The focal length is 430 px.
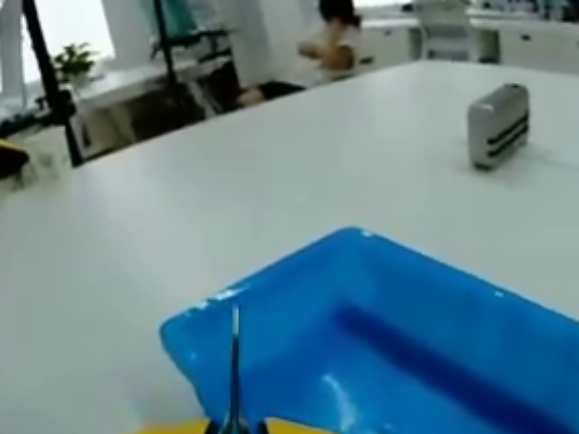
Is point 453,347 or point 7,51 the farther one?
point 7,51

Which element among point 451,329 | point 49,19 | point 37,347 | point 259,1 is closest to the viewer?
point 451,329

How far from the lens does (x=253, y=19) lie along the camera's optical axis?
4503mm

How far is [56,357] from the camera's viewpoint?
24.0 centimetres

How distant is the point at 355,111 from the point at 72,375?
1.923ft

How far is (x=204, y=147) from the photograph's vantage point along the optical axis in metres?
0.617

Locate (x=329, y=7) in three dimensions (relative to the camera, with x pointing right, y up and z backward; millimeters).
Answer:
(234, 1090, -2059)

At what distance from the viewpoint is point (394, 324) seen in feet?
0.728

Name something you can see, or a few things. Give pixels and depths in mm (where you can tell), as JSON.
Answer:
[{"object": "thin tweezers", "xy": [235, 380]}, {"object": "blue container", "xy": [471, 343], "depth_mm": 182}]

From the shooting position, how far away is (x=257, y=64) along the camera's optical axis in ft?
15.299

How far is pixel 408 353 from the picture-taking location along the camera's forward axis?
209 mm

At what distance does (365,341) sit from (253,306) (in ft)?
0.217

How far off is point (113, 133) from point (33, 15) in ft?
9.009

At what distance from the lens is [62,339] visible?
0.257 meters

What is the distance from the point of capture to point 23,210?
0.510 m

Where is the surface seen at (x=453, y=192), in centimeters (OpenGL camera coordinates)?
(15.2, 2.2, -37.7)

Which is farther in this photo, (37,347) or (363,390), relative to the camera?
(37,347)

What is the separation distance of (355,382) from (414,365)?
0.102 ft
